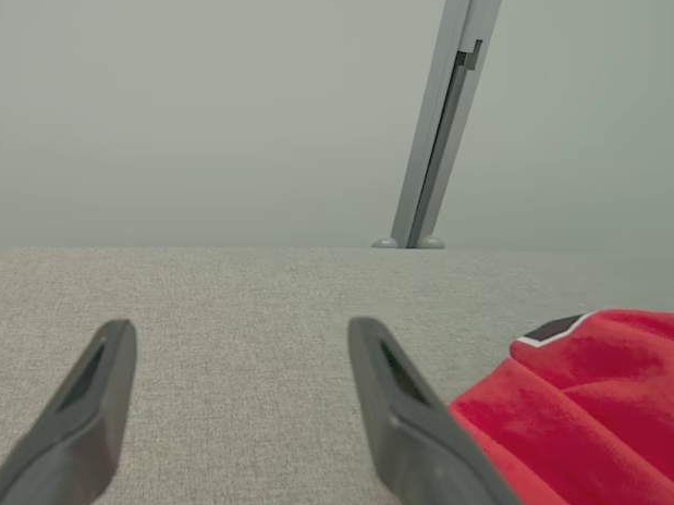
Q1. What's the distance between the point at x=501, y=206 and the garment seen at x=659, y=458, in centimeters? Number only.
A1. 66

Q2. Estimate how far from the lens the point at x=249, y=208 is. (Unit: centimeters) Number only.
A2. 72

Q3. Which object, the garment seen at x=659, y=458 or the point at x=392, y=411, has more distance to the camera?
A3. garment seen at x=659, y=458

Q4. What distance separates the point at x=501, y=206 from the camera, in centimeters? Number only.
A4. 82

